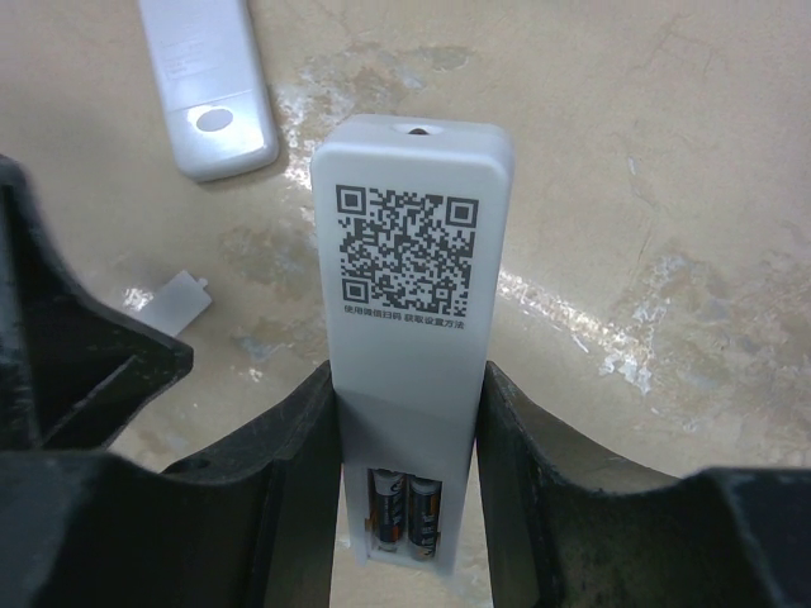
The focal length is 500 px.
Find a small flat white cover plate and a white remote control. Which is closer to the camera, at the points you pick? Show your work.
Small flat white cover plate: at (178, 302), depth ≈ 27.3 cm
White remote control: at (412, 252), depth ≈ 9.2 cm
Comparison: 9.2 < 27.3
Closer: white remote control
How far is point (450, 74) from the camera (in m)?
0.269
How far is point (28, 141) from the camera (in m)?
0.275
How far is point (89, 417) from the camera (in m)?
0.158
